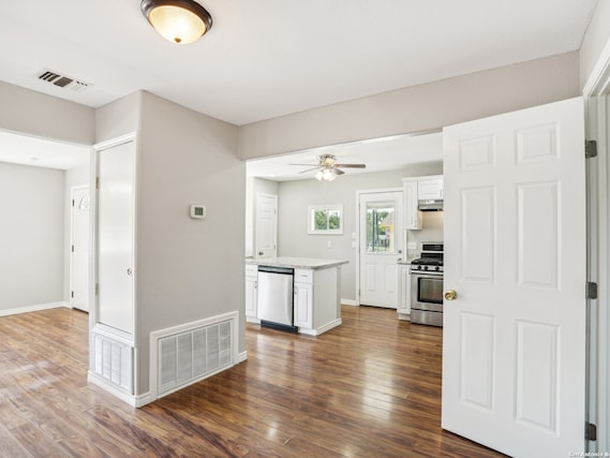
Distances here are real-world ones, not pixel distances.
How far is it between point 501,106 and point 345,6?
1.24 m

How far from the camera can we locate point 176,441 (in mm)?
2186

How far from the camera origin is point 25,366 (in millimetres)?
3446

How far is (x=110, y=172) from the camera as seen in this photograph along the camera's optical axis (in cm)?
296

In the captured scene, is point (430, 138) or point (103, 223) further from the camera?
point (430, 138)

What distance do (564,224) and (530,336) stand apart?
26.0 inches

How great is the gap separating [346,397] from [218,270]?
1.63 meters

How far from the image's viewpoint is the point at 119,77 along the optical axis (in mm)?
2480

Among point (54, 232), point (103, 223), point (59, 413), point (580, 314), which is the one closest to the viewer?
point (580, 314)

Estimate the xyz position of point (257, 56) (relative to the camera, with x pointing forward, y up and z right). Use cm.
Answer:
(213, 109, -30)

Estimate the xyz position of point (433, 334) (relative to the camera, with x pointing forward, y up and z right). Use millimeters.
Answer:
(4413, -1409, 1732)

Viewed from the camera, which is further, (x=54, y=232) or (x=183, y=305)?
(x=54, y=232)

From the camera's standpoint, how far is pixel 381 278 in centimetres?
601

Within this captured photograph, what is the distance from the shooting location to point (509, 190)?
193cm

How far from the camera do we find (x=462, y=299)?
2132 mm

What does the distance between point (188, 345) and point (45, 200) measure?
15.8 feet

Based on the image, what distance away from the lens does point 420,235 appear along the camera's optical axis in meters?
5.68

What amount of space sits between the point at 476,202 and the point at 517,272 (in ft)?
1.58

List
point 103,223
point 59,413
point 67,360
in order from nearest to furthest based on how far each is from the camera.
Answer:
point 59,413, point 103,223, point 67,360

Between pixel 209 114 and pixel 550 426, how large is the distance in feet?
11.3

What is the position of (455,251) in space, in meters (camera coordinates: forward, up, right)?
(2.16, -0.15, 0.99)

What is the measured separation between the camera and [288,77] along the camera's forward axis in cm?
242

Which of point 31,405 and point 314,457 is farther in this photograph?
point 31,405
